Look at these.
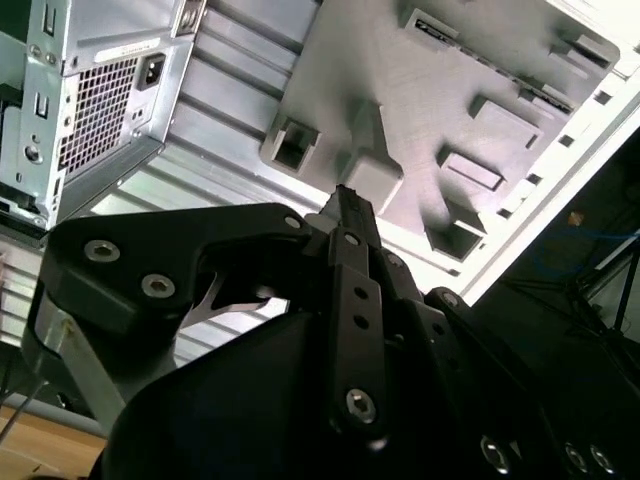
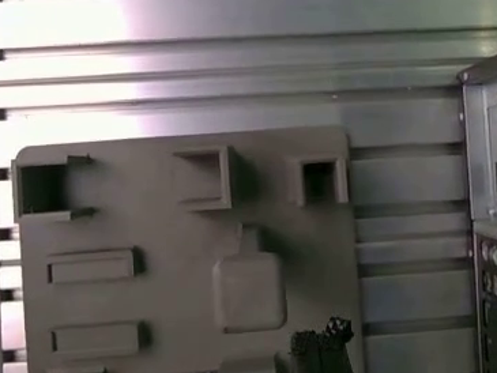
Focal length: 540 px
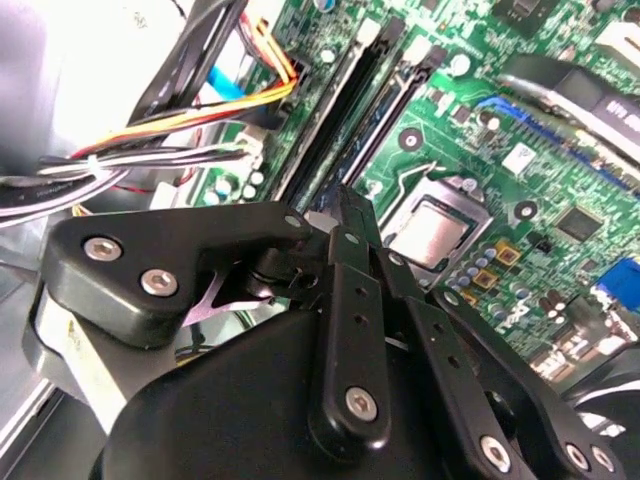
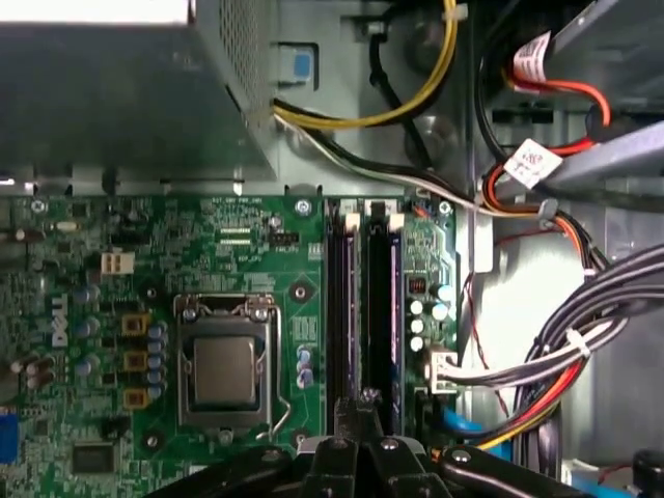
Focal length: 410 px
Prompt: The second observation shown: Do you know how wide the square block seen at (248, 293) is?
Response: 2.8 centimeters.

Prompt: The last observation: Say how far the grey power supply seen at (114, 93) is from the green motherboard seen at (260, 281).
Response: 12.4 centimeters.

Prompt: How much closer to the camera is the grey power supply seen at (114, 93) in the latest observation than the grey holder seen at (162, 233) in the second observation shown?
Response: 25.2 centimeters.

